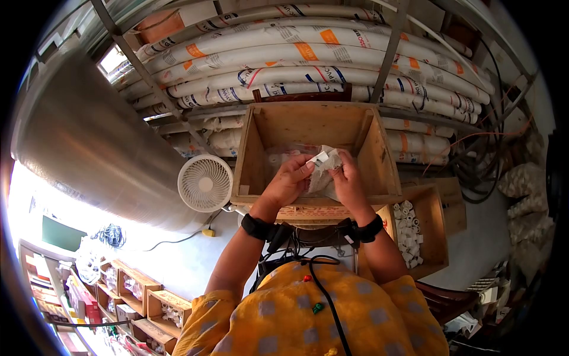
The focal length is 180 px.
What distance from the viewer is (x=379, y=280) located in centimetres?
30.3

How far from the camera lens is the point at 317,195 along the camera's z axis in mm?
396

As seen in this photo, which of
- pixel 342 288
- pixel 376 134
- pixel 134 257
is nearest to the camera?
pixel 342 288

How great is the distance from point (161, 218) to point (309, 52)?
1.16m

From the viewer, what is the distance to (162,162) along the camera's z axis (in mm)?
833

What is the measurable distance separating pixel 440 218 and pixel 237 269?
867mm

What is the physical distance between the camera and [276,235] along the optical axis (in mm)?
357

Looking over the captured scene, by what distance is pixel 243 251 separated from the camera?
325 millimetres

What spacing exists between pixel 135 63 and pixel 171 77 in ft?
0.71

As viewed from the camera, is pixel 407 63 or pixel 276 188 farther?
pixel 407 63

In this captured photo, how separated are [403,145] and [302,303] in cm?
130.5

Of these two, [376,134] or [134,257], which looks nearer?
[376,134]

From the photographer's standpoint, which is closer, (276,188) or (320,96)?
(276,188)

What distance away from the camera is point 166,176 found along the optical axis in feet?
2.83

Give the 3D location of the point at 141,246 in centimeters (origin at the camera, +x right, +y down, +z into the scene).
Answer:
(-139.6, 69.2, 129.5)

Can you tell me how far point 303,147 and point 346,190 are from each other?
1.120 ft

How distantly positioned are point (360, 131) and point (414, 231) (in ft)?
2.09

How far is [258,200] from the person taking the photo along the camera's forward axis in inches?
13.90

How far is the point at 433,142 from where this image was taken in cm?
106.0

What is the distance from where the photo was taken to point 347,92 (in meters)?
0.66

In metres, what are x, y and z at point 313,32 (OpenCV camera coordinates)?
(0.106, -0.515, 0.501)

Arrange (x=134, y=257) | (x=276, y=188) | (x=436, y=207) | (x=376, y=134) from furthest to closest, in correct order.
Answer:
(x=134, y=257)
(x=436, y=207)
(x=376, y=134)
(x=276, y=188)

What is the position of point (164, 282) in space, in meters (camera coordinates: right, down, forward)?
(-1.022, 0.917, 1.124)
